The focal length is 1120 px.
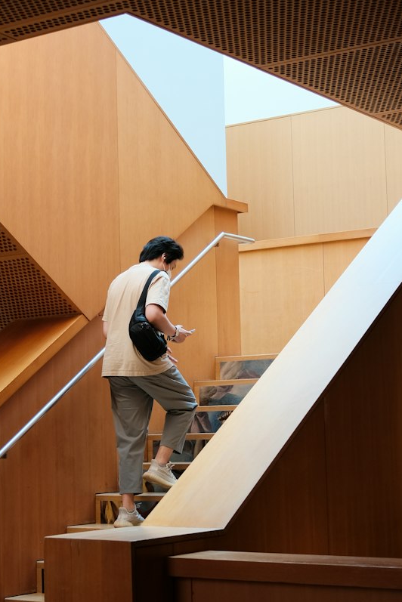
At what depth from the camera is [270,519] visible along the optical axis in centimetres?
418

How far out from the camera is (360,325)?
495cm

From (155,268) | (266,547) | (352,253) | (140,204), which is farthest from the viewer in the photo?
(352,253)

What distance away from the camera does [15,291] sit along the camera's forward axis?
253 inches

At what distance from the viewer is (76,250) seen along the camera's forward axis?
648cm

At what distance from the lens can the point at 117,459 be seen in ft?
22.4

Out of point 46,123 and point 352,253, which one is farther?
point 352,253

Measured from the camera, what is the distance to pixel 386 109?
5422 millimetres

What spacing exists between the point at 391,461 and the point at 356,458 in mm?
382

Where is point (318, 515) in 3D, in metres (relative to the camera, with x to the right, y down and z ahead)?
(0.48, 0.87, 4.52)

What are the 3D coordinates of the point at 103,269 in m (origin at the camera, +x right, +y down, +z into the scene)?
(-0.58, -0.19, 6.68)

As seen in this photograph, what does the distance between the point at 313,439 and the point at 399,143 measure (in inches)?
272

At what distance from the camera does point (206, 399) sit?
282 inches

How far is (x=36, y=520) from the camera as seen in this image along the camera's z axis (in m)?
6.14

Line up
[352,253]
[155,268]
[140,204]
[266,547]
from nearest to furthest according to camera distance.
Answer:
[266,547], [155,268], [140,204], [352,253]

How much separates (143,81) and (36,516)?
288 cm

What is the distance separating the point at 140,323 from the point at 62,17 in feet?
6.94

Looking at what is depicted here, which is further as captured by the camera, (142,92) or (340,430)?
(142,92)

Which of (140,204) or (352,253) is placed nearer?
(140,204)

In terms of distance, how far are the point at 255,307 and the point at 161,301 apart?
4.16 metres

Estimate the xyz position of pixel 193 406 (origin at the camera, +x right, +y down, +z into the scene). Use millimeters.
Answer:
(-42, 561, 5945)

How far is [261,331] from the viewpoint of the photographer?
9.86 m

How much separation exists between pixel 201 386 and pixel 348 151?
459 centimetres
